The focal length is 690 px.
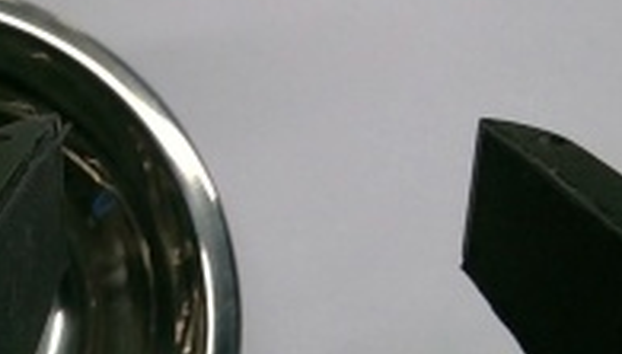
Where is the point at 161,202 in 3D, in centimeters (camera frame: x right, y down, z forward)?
(-3.4, 0.6, 15.4)

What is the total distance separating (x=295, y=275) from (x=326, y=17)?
0.092 meters

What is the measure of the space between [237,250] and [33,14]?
0.090m

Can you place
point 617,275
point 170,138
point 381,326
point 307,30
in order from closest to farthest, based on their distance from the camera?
point 617,275 < point 170,138 < point 381,326 < point 307,30

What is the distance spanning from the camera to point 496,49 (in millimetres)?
275

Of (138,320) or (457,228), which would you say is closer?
(138,320)

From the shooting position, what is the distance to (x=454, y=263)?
0.236m

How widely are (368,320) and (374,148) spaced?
5.6 centimetres

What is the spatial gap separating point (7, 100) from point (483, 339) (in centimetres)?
16.1

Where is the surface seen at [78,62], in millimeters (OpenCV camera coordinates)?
(-51, -25, 146)

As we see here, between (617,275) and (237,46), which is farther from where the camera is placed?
(237,46)

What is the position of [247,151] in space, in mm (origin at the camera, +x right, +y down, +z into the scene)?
(-20, -8, 213)

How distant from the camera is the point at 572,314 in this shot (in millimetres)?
85

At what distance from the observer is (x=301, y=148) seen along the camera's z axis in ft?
0.729

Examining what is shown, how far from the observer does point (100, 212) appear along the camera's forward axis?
0.557 feet

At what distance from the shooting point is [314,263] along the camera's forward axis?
21.2 centimetres

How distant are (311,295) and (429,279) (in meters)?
0.042

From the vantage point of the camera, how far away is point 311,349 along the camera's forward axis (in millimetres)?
204

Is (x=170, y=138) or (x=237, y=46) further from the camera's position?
(x=237, y=46)

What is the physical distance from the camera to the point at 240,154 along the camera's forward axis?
0.212 meters

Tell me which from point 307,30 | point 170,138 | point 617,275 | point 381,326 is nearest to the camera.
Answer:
point 617,275

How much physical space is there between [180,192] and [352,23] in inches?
4.75

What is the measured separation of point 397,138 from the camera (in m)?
0.240
